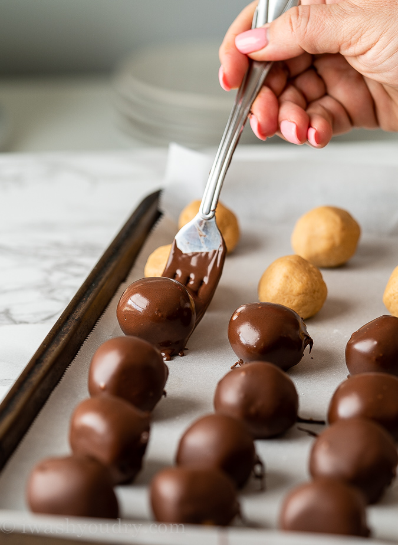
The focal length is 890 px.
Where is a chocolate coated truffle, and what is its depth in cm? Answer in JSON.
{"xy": [71, 488], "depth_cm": 27.2}
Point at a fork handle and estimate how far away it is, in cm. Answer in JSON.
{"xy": [233, 135], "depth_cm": 39.1}
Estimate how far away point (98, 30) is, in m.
0.715
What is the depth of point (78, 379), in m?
0.339
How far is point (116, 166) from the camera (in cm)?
55.0
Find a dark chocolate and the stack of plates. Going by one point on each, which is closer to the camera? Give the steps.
Dark chocolate: pixel (110, 435), depth ≈ 28.8 cm
Stack of plates: pixel (173, 96), depth ≈ 57.8 cm
Comparison: 28.8 < 57.8
Closer: dark chocolate
